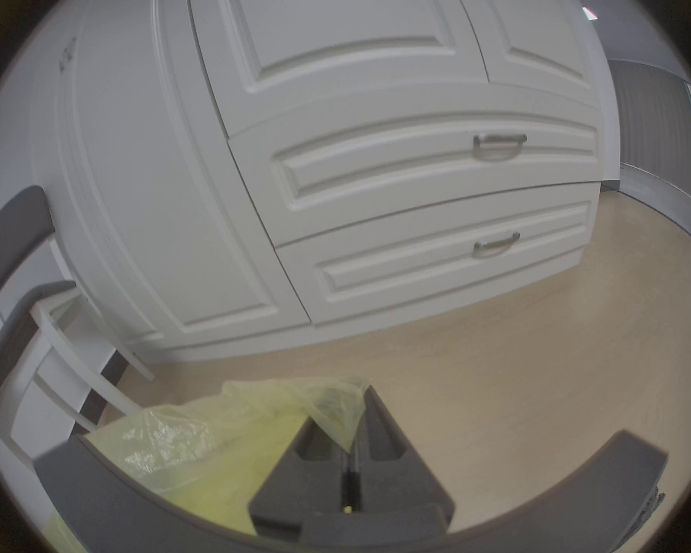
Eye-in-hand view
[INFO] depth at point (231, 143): 0.22 metres
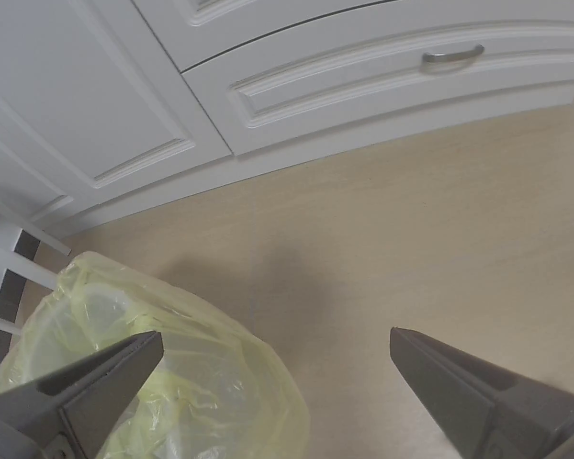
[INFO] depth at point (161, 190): 0.53 metres
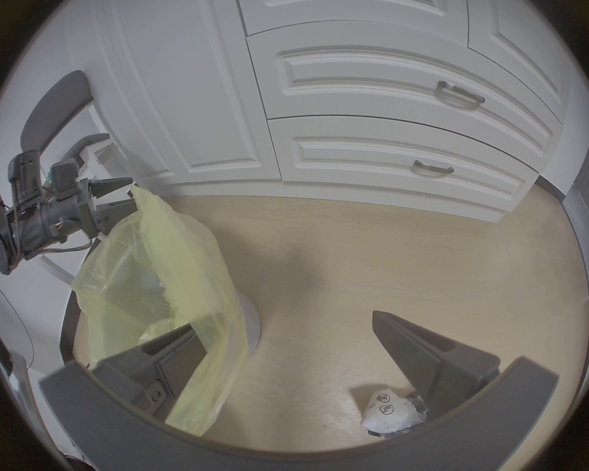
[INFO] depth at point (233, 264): 0.43 metres
